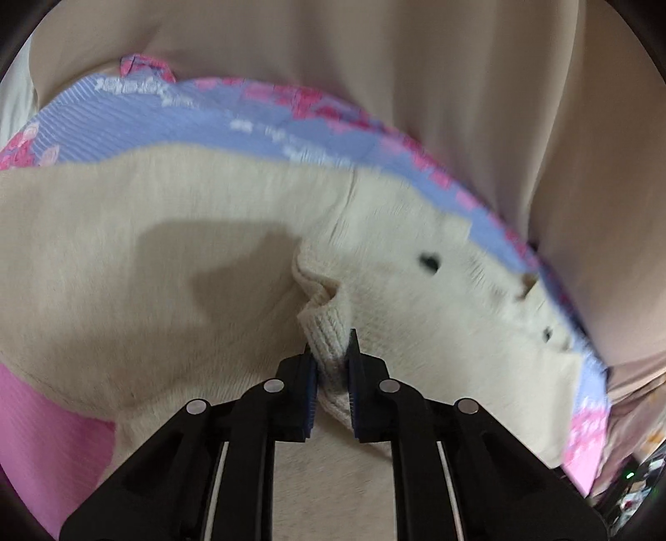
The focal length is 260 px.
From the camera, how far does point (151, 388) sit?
0.090m

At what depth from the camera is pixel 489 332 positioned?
0.591ft

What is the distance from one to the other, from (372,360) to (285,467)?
0.074 m

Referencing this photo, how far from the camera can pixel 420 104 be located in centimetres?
22.5

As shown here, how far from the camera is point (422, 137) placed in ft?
0.874

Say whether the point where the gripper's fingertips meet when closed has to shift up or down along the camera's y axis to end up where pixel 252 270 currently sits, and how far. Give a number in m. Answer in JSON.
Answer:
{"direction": "up", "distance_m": 0.036}

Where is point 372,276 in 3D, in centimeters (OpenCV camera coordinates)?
(2.5, 0.3, 15.6)

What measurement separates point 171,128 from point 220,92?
0.305 feet

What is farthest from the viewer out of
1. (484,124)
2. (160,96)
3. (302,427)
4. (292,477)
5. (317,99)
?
(317,99)

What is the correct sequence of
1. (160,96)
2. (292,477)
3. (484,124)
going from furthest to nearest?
(484,124) > (160,96) > (292,477)

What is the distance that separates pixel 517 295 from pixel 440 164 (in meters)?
0.184

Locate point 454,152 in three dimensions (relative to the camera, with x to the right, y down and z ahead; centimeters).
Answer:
(14.8, -14.3, 25.9)

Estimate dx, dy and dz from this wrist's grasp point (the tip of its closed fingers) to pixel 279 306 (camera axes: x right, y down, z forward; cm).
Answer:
(-2.7, -1.7, 0.3)

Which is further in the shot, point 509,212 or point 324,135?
point 509,212

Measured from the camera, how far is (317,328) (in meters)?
0.103

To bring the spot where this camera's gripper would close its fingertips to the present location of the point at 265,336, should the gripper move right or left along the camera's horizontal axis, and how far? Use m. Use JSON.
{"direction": "left", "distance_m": 0.033}

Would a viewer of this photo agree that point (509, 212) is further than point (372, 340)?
Yes

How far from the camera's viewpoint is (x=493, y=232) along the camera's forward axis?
10.51 inches

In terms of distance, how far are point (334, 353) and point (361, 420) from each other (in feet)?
0.118

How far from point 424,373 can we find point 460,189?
24.0 centimetres

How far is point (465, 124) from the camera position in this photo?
0.216m

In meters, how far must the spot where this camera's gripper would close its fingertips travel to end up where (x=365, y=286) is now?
0.039

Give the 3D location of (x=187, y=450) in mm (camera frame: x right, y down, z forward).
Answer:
(-38, 47, 47)

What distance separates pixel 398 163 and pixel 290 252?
16.8 cm

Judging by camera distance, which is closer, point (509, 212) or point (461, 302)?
point (461, 302)

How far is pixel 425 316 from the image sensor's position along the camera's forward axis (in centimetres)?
15.8

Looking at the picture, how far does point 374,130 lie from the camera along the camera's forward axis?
257 mm
